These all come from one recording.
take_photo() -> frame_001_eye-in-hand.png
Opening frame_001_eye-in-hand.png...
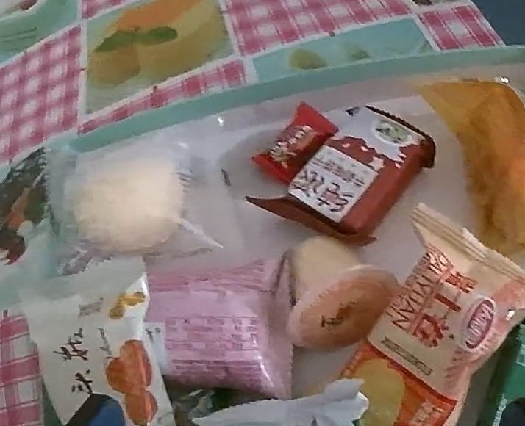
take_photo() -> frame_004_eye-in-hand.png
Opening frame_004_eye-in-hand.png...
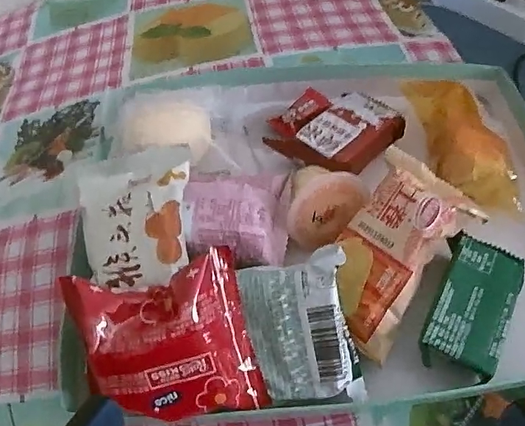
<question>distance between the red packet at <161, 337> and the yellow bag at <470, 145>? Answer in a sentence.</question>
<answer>The distance from the red packet at <161, 337> to the yellow bag at <470, 145> is 7.4 inches.</answer>
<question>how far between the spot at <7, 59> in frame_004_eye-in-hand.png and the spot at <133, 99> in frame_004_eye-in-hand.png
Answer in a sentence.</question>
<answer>Measured in 3D, the distance from the spot at <7, 59> in frame_004_eye-in-hand.png to the spot at <133, 99> in frame_004_eye-in-hand.png is 10.4 inches.</answer>
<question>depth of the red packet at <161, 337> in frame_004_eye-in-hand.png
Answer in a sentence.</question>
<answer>The photo places the red packet at <161, 337> in frame_004_eye-in-hand.png at a depth of 6.5 inches.</answer>
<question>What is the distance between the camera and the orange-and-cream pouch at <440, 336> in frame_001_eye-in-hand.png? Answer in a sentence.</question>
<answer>Along the camera's viewing axis, the orange-and-cream pouch at <440, 336> in frame_001_eye-in-hand.png is 5.5 inches out.</answer>
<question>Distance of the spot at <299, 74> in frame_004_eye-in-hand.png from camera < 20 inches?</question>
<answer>yes</answer>
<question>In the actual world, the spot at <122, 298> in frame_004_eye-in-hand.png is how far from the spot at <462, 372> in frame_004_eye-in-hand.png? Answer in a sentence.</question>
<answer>The distance from the spot at <122, 298> in frame_004_eye-in-hand.png to the spot at <462, 372> in frame_004_eye-in-hand.png is 6.5 inches.</answer>
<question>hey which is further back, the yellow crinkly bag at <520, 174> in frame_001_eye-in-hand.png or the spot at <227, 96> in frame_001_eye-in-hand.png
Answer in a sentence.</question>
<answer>When the yellow crinkly bag at <520, 174> in frame_001_eye-in-hand.png and the spot at <227, 96> in frame_001_eye-in-hand.png are compared by camera distance, the farther is the spot at <227, 96> in frame_001_eye-in-hand.png.</answer>
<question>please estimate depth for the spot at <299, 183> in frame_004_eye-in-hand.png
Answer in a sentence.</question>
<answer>The photo places the spot at <299, 183> in frame_004_eye-in-hand.png at a depth of 9.6 inches.</answer>
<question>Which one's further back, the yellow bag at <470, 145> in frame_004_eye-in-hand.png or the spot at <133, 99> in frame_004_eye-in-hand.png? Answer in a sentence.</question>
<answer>Between the spot at <133, 99> in frame_004_eye-in-hand.png and the yellow bag at <470, 145> in frame_004_eye-in-hand.png, the one that lies farther from the camera is the spot at <133, 99> in frame_004_eye-in-hand.png.</answer>
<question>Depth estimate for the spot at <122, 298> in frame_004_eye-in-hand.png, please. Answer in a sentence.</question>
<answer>The depth of the spot at <122, 298> in frame_004_eye-in-hand.png is 7.1 inches.</answer>
